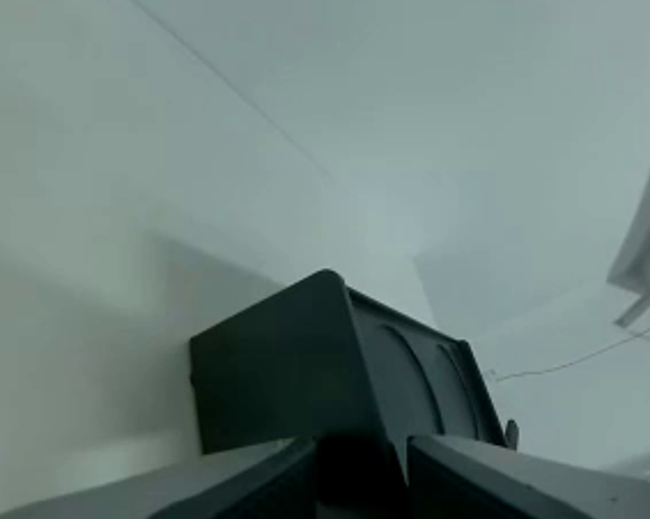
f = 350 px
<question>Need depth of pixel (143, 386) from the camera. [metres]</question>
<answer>Approximately 0.118 metres.</answer>
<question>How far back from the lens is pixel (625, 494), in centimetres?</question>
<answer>Approximately 4.5 centimetres.</answer>
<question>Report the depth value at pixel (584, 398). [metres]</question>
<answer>Approximately 1.638 metres.</answer>
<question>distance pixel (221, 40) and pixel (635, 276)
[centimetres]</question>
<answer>Approximately 161.6 centimetres.</answer>
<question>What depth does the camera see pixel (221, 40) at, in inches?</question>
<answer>Approximately 10.1 inches.</answer>
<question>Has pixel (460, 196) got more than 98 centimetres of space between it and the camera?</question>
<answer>No.</answer>
